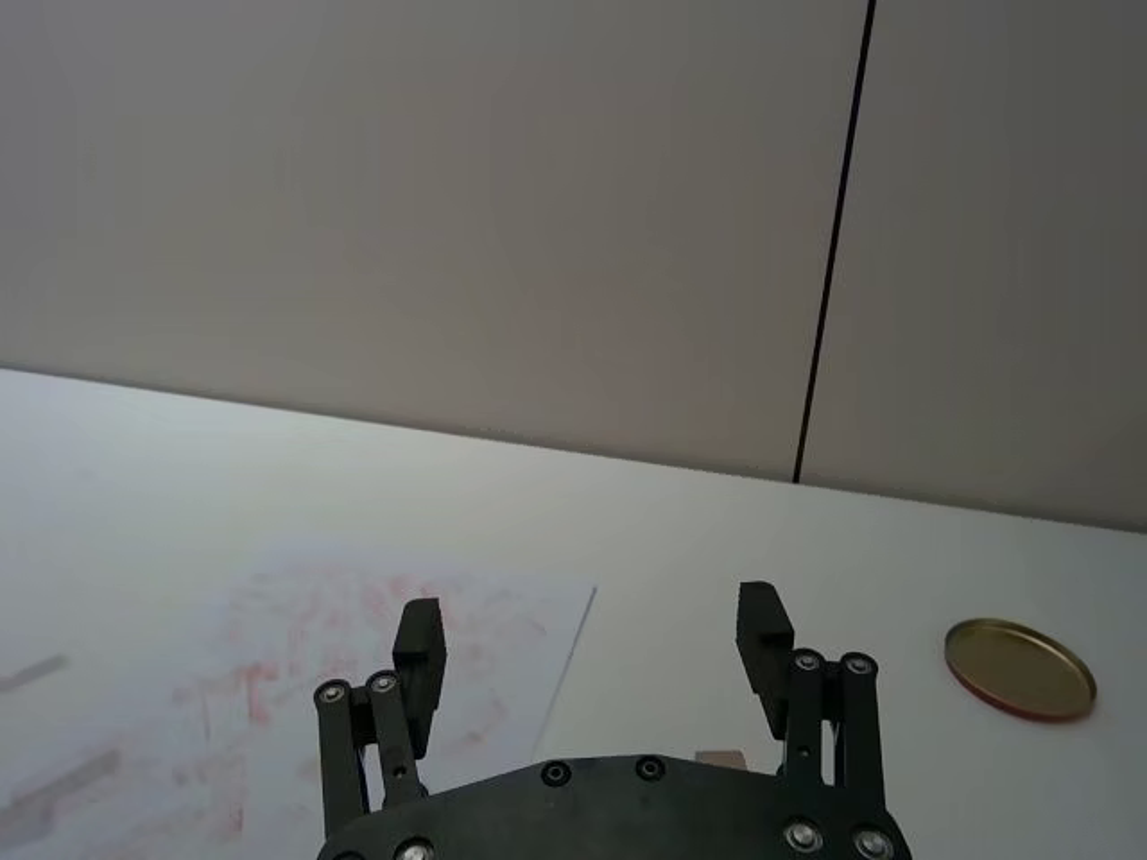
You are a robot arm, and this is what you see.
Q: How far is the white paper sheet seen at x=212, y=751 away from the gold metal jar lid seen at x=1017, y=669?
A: I get 0.389 meters.
